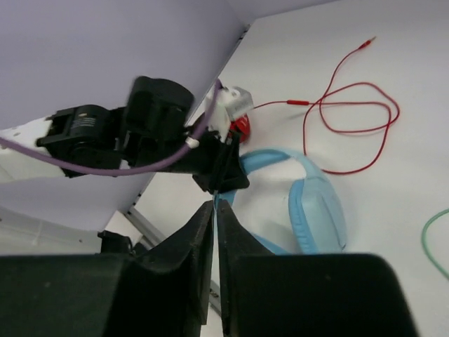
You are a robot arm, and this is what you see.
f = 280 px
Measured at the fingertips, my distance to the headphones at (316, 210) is 22.7cm.
